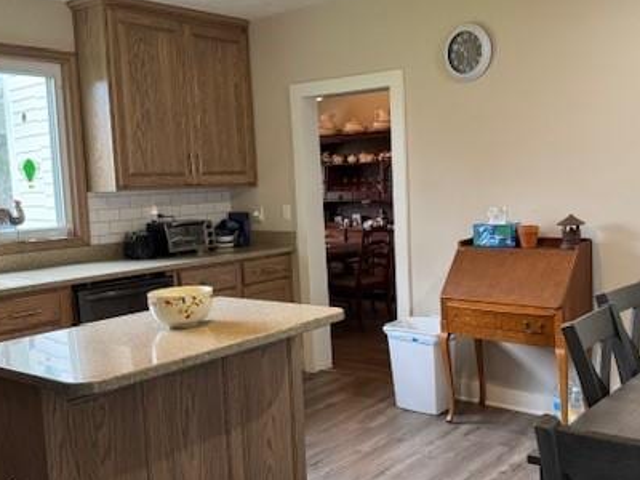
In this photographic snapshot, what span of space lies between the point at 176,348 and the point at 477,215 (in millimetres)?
2343

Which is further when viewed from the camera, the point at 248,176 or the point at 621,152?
the point at 248,176

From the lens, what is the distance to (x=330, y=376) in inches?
191

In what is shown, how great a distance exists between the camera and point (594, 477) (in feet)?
3.70

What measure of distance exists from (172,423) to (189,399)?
92mm

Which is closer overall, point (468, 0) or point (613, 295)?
point (613, 295)

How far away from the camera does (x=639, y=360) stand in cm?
216

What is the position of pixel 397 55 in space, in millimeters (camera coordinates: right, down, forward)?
(461, -1091, 4279)

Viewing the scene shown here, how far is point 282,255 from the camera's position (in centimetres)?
494

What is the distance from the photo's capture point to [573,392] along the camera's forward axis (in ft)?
11.7

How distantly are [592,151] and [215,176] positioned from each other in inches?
96.6

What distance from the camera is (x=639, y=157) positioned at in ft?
11.3

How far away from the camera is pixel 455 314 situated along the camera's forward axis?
12.2 feet

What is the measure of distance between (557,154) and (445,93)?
76cm

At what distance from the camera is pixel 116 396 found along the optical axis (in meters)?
2.14

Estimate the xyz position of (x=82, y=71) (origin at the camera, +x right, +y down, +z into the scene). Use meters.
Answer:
(-1.42, -1.01, 4.45)

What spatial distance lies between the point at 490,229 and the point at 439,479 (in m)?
1.33

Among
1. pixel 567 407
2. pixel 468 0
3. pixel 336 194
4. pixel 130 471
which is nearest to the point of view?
pixel 130 471

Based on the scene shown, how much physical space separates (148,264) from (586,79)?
2.61m

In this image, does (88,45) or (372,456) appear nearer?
(372,456)

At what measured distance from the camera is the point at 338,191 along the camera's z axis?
26.9 feet

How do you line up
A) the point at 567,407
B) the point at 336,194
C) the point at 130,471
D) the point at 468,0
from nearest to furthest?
1. the point at 130,471
2. the point at 567,407
3. the point at 468,0
4. the point at 336,194

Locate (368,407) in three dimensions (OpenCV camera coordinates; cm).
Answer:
(29, 98, 419)
